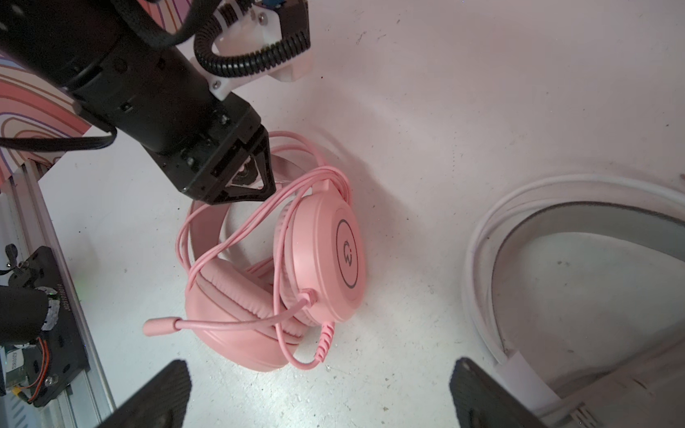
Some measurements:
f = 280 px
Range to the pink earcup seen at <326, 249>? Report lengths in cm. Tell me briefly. Estimated at 18.4 centimeters.
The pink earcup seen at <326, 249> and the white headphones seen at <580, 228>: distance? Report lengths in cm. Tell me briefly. Looks like 21.1 centimeters.
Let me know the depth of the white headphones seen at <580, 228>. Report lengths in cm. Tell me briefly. Around 23.9 centimeters.
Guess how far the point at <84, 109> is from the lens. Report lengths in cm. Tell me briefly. That's 13.6 centimeters.
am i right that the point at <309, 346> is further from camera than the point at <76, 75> Yes.
